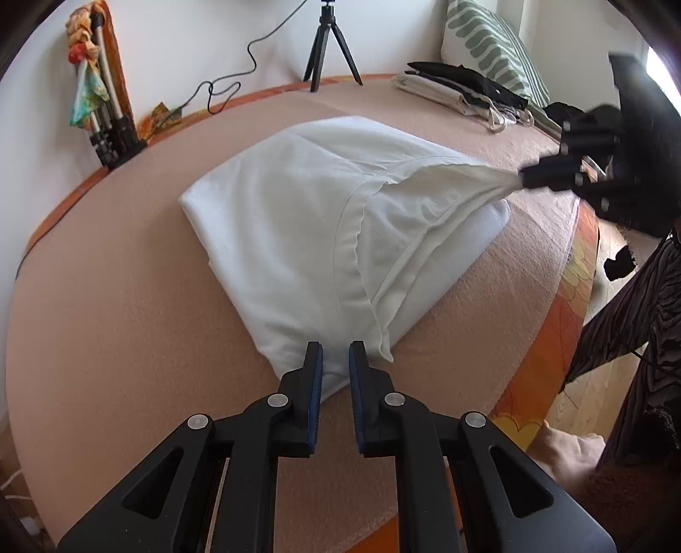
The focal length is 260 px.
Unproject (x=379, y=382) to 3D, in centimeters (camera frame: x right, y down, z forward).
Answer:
(1.5, 3.5, 8.6)

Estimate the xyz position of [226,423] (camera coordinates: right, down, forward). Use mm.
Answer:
(-33, 43, 66)

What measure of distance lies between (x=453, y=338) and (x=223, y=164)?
0.221m

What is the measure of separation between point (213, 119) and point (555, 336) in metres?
0.495

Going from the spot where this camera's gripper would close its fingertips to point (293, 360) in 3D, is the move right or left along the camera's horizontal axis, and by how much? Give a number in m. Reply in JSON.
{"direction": "left", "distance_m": 0.020}

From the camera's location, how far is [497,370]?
12.3 centimetres

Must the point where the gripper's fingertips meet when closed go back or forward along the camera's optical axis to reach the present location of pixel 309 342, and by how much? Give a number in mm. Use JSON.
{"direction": "back", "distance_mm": 19}

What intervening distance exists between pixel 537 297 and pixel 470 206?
85mm

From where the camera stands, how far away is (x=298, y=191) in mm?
160

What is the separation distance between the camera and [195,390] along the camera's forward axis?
11.3cm

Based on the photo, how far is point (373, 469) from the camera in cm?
9.5

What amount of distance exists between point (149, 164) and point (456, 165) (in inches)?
13.82

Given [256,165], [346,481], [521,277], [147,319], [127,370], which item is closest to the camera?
[346,481]

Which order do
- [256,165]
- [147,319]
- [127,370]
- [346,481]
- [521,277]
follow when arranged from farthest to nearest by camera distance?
1. [256,165]
2. [521,277]
3. [147,319]
4. [127,370]
5. [346,481]

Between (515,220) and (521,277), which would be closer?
(521,277)

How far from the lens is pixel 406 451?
5.3 cm

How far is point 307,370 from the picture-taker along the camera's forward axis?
92mm

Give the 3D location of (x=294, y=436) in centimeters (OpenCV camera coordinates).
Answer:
(-1.2, 4.3, 6.3)

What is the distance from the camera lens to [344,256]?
13.3 centimetres

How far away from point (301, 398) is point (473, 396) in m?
0.095

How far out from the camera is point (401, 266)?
135 millimetres

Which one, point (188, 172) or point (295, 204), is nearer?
point (295, 204)

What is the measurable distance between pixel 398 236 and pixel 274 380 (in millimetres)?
99

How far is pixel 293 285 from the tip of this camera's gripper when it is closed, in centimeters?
4.0

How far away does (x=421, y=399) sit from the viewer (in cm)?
11.6

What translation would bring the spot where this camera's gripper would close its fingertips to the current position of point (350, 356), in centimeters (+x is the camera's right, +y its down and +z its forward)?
(0.6, -0.4, -2.4)

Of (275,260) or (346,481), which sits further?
(275,260)
